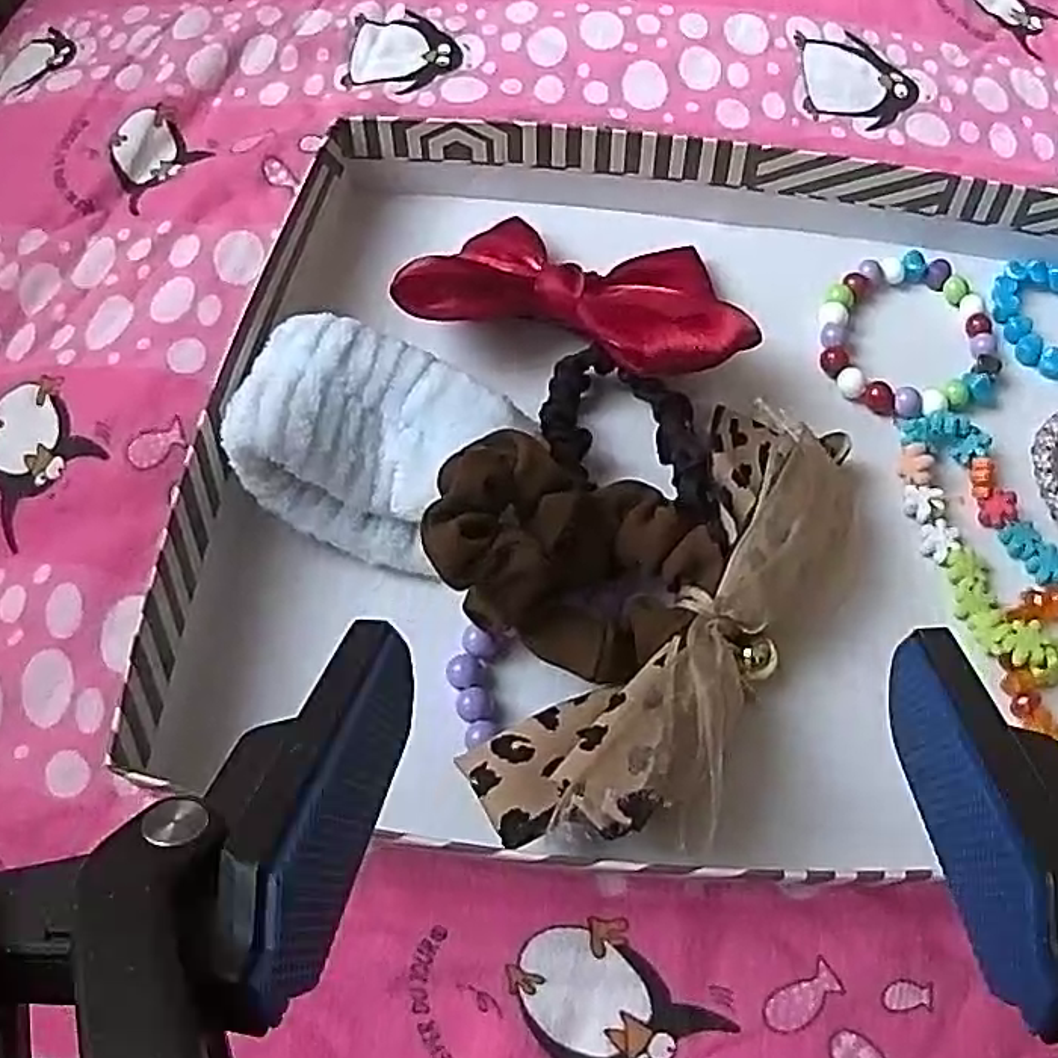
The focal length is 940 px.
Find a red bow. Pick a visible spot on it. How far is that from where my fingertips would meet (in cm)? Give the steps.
Where the fingertips would meet: at (644, 669), depth ~ 13.1 cm
Red bow: at (655, 312), depth ~ 27.0 cm
Forward = object depth - fingertip depth = 27.0 - 13.1 = 13.9 cm
Right of the fingertips ~ 0.3 cm
Down from the fingertips ~ -6.8 cm
Straight-line distance = sqrt(forward**2 + right**2 + down**2) = sqrt(13.9**2 + 0.3**2 + (-6.8)**2) = 15.5 cm
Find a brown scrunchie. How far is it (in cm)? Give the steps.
Location: (520, 529)
Opposite edges: (517, 636), (601, 486)
Size in pixels = sqrt((601 - 517)**2 + (636 - 486)**2) = 172 px
True size ~ 4.2 cm
Depth = focal length * true size / size in pixels = 940 * 4.2 / 172 = 23.0 cm
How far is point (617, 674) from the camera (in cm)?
21.7
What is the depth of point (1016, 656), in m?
0.241
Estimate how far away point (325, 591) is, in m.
0.242
